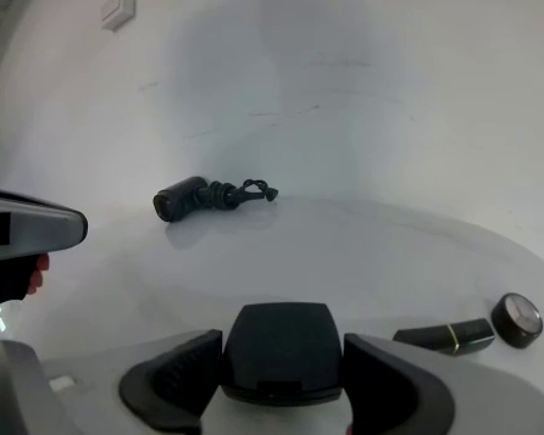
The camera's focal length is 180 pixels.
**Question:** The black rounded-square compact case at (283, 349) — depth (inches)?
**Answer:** About 3.5 inches

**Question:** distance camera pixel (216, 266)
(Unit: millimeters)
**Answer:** About 214 millimeters

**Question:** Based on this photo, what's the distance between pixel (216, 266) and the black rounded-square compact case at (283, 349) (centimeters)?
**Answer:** About 14.5 centimeters

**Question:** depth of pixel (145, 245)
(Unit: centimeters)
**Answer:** About 28.9 centimeters

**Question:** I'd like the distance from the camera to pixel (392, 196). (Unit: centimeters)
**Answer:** About 36.2 centimeters

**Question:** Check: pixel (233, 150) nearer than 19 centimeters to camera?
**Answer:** No

